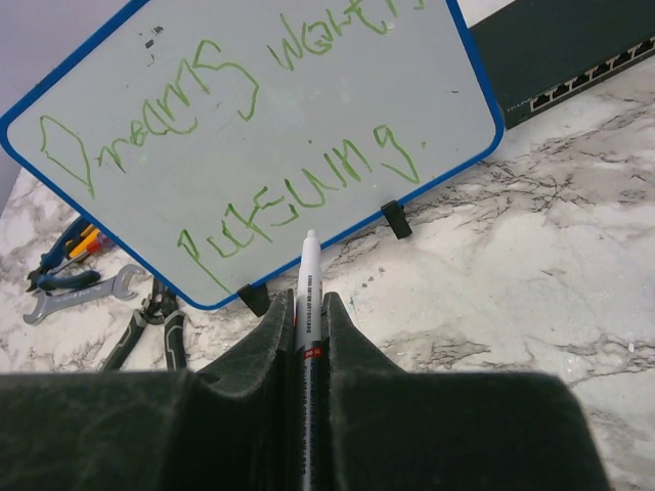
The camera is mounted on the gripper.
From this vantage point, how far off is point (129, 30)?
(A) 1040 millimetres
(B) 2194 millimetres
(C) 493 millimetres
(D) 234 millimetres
D
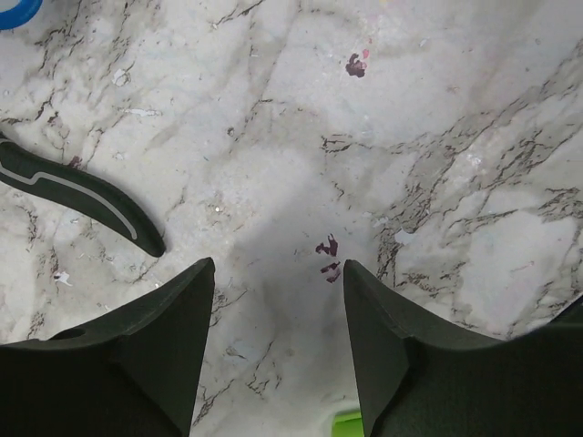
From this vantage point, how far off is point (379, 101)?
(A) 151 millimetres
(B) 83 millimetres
A
